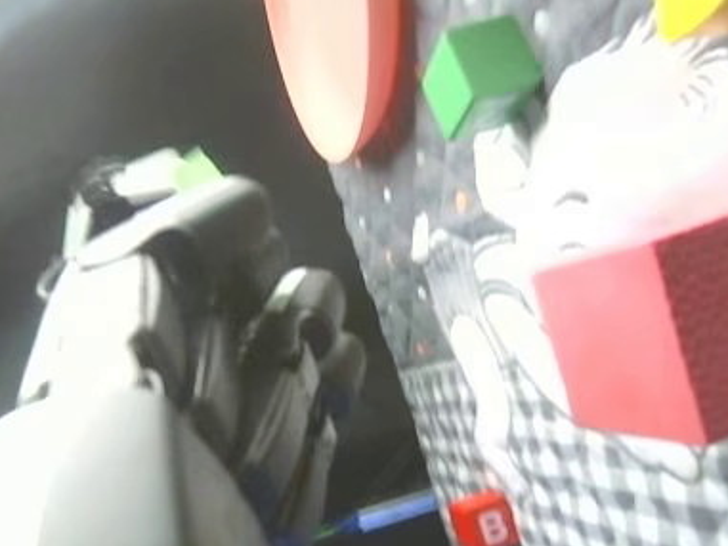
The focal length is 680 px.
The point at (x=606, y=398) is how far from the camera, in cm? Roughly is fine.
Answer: 13cm
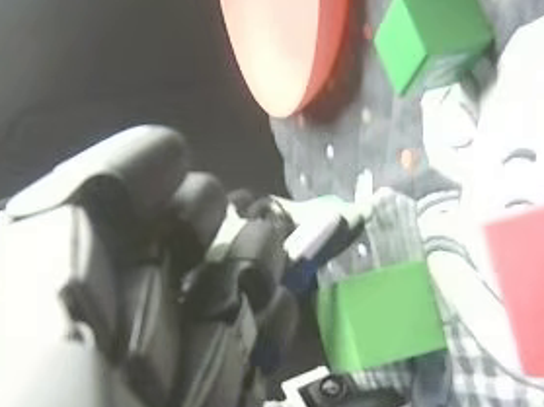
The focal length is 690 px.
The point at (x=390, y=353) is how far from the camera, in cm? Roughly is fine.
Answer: 27cm
